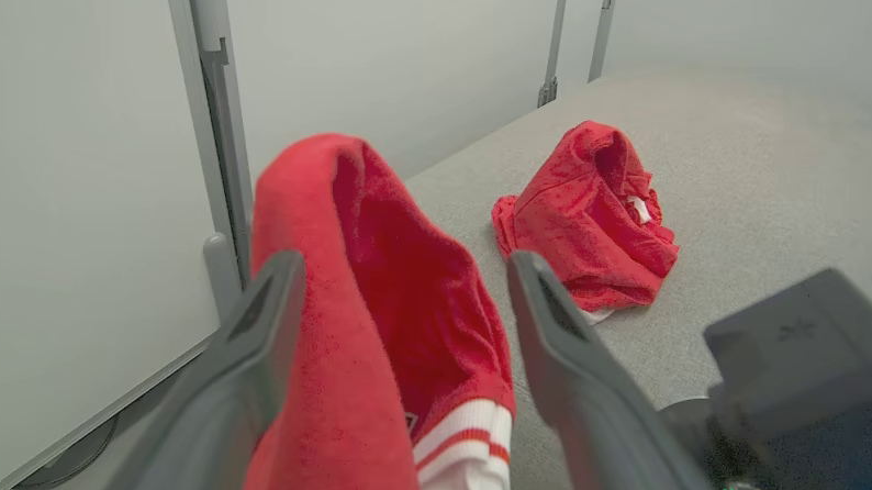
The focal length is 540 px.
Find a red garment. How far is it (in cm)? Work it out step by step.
Location: (571, 219)
Opposite edges: (539, 170), (657, 291)
Apparent size = √((657 − 539)² + (291 − 170)²) = 169 px
Physical size ≈ 13.6 cm
Distance from the camera = focal length × physical size ÷ apparent size = 540 × 13.6 ÷ 169 = 43.5 cm
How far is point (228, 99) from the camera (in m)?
0.708
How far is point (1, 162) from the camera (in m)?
0.514
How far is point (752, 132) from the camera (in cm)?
79.7
